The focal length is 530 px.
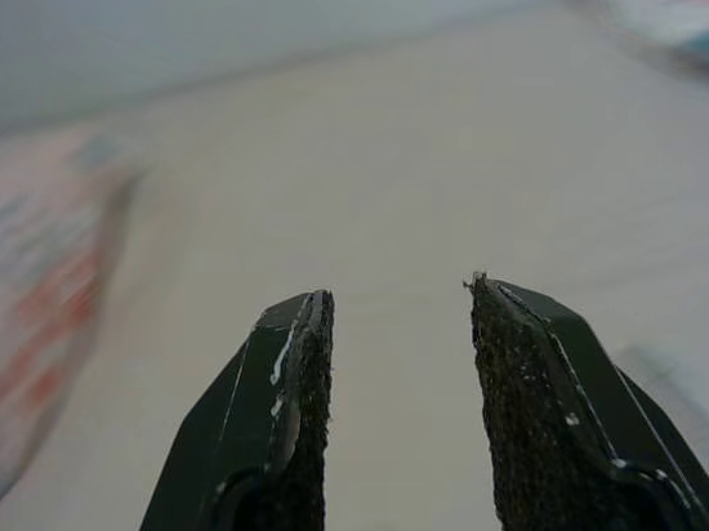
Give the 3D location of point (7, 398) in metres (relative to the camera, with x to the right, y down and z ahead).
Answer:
(-0.310, 0.119, 0.467)

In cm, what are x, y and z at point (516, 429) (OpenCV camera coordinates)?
(2.5, 2.5, 8.1)

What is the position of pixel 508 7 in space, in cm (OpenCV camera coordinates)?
(27.6, -46.3, 92.6)

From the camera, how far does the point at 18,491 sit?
467 mm

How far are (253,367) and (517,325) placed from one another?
40mm

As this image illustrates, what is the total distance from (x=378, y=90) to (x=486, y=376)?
2.568 feet

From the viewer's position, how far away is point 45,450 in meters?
0.490

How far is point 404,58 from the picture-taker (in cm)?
87.5

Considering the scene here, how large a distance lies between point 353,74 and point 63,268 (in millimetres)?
552

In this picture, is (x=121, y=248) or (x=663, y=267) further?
(x=121, y=248)

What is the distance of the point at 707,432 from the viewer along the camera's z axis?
0.365 meters

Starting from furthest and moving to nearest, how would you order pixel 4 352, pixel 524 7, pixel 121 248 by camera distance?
pixel 524 7 → pixel 121 248 → pixel 4 352

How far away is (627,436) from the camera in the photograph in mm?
61

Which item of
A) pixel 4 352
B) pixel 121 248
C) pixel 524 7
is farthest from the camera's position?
pixel 524 7

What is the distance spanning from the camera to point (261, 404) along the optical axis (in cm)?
6.8

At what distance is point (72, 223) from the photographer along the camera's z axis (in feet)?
1.902

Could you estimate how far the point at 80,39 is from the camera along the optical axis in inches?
35.02

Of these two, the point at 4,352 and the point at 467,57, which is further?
the point at 467,57

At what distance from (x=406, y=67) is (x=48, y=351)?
65.8cm

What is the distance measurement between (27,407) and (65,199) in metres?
0.234

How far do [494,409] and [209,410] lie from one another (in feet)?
0.163

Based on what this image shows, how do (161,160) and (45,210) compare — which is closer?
(45,210)

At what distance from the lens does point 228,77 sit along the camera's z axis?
37.80 inches
